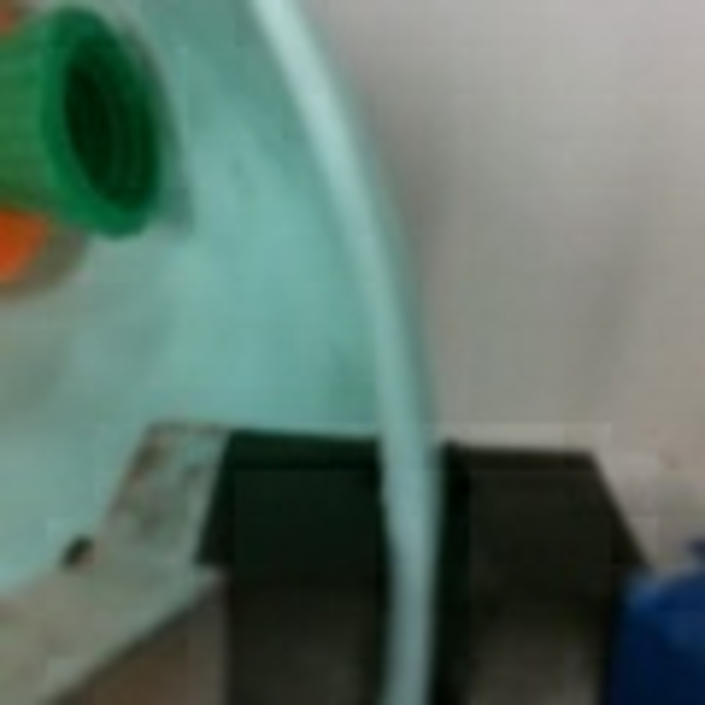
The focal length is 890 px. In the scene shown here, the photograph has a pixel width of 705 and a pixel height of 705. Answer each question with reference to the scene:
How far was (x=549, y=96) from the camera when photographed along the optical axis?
0.210 meters

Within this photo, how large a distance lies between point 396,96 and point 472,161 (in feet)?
0.081

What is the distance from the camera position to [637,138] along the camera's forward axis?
20.7 cm

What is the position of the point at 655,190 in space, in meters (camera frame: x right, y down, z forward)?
(0.064, -0.044, 0.209)

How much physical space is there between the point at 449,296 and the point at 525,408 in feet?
0.123

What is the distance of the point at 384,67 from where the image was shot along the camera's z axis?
218 millimetres

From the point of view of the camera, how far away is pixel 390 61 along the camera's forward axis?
217 millimetres

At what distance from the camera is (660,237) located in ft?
0.698

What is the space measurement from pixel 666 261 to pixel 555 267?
2.7 cm

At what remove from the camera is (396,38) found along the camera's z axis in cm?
21.5

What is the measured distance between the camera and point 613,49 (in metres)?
0.206

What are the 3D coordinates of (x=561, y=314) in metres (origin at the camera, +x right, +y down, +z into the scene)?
(0.047, -0.017, 0.232)

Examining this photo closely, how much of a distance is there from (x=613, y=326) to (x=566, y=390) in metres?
0.022

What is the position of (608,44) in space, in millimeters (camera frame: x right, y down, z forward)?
(52, -77, 207)

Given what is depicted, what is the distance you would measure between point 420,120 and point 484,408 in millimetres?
82

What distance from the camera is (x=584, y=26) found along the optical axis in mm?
208

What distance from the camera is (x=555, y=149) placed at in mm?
213

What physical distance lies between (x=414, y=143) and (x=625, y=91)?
2.03 inches
